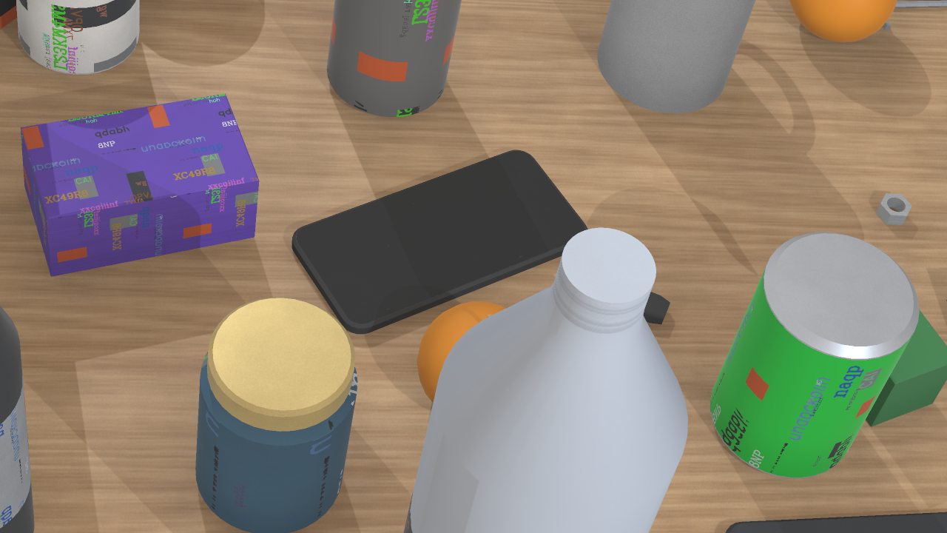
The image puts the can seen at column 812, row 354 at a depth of 831 mm.
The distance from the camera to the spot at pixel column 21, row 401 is 744 mm.
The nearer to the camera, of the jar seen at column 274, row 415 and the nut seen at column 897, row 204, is the jar.
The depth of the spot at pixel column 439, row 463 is 630 mm.
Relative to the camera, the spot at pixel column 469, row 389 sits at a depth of 611 mm.
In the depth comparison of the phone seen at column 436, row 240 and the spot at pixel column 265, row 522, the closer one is the spot at pixel column 265, row 522.
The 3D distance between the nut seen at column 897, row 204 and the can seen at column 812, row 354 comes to 232 mm.
